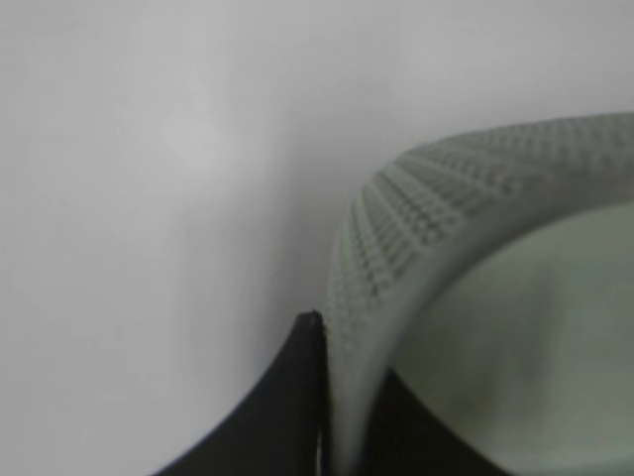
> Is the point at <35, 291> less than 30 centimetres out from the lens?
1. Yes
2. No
1. Yes
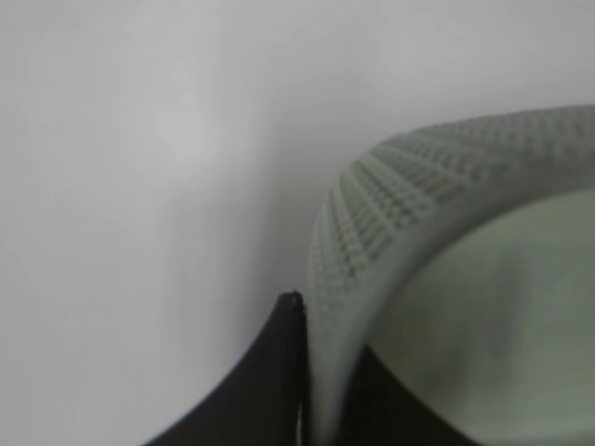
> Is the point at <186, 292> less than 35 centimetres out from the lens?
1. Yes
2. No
1. Yes
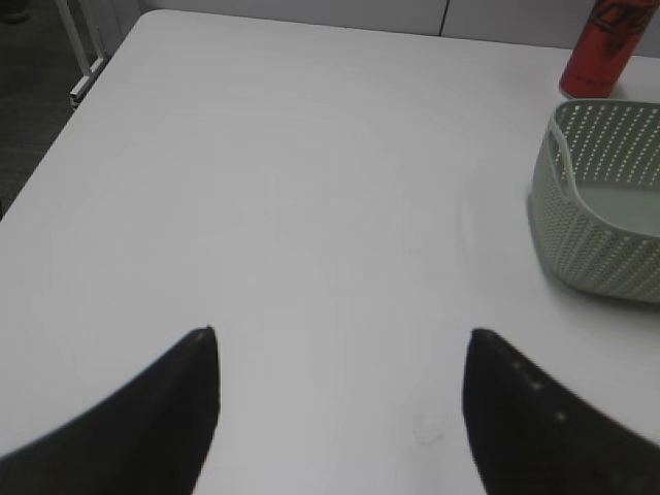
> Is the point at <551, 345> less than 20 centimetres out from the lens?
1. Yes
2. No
2. No
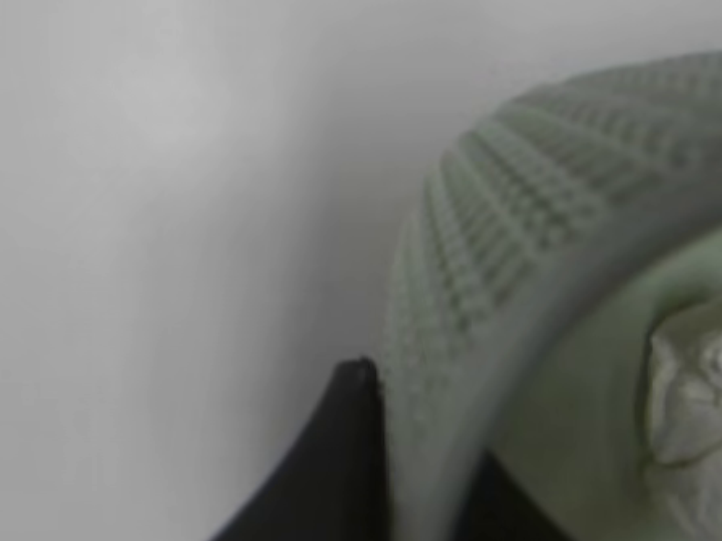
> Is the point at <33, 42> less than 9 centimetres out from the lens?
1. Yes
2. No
2. No
